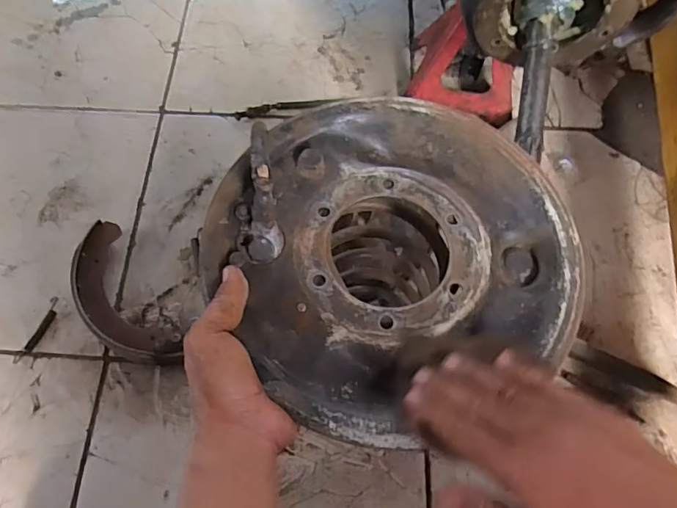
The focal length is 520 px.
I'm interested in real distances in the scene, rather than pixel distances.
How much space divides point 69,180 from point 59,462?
395 mm

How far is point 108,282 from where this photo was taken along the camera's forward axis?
683mm

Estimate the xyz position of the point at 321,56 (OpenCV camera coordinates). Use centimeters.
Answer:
(-2.9, -33.2, 88.1)

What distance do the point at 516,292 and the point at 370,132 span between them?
0.172 m

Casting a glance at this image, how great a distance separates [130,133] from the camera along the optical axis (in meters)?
0.793

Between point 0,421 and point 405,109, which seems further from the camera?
point 0,421

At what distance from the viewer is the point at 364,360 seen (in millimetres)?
372

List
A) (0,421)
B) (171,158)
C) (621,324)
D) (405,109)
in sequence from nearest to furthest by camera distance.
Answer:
(405,109)
(0,421)
(621,324)
(171,158)

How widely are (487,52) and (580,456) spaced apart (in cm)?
42.8

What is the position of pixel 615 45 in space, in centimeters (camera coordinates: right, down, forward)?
(28.5, -21.6, 56.6)

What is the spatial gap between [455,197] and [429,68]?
0.439m

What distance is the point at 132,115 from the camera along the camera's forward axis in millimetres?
807

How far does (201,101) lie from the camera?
0.833m

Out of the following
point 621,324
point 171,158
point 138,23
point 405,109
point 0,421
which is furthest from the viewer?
point 138,23

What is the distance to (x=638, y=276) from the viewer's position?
744mm

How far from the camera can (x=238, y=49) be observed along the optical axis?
0.878 meters

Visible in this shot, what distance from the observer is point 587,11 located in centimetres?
53.0

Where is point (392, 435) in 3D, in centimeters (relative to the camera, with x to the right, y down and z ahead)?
(3.4, 11.5, 33.6)

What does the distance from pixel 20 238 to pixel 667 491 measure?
2.492ft

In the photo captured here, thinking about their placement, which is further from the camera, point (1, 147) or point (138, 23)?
point (138, 23)

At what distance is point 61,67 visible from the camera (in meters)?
0.838

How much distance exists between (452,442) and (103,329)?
49.8 cm

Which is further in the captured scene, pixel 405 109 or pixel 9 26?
pixel 9 26
